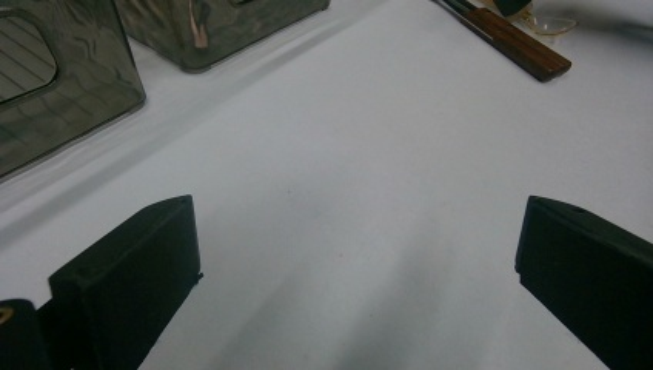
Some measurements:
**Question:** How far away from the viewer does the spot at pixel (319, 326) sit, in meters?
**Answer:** I'd say 0.127 m.

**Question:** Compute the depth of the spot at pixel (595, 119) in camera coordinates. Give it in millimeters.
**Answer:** The camera is 238 mm from the spot at pixel (595, 119).

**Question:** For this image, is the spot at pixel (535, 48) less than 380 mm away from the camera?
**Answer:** Yes.

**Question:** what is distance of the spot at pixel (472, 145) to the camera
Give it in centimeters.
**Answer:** 20.4 cm or so.

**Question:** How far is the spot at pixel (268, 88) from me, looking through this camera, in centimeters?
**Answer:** Maybe 21.0 cm.

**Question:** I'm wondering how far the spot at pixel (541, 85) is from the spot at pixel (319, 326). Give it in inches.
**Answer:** ~9.9 in

